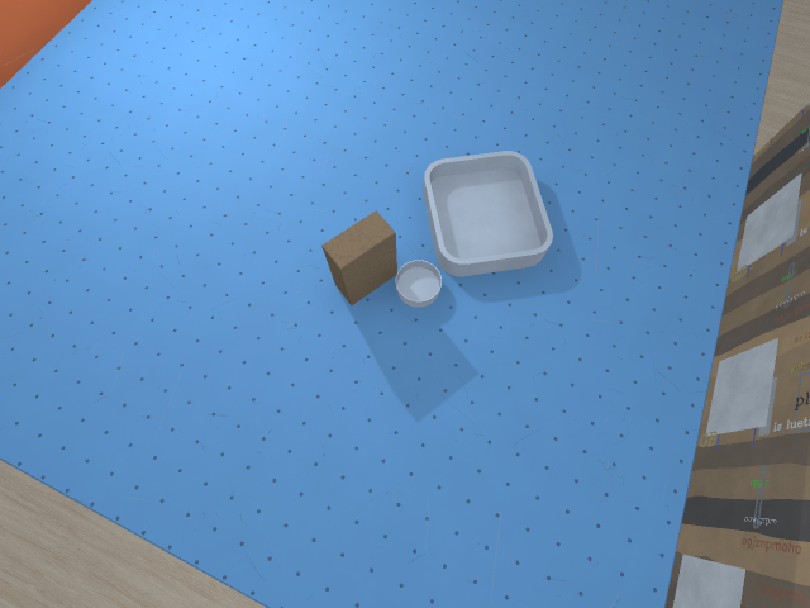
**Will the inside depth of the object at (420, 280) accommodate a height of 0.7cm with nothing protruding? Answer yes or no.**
yes

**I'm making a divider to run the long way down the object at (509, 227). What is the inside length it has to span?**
around 13.7cm

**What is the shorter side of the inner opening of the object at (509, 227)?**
around 12.2cm

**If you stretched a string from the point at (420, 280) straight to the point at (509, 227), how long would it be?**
around 13.2cm

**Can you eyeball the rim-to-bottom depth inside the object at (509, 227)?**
around 2.6cm

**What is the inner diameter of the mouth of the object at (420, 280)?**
around 5.1cm

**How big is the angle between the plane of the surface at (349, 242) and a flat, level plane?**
around 0°

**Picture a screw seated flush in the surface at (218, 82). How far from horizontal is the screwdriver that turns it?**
around 90°

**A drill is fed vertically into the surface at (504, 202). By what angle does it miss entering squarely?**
around 0°

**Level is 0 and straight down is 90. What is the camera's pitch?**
around 68°

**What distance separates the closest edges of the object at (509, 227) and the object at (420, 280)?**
around 1.2cm

